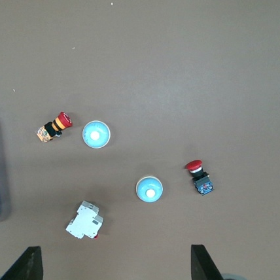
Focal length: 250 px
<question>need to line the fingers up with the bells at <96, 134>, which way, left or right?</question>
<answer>left</answer>
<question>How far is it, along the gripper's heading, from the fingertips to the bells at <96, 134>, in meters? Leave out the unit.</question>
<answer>0.406</answer>
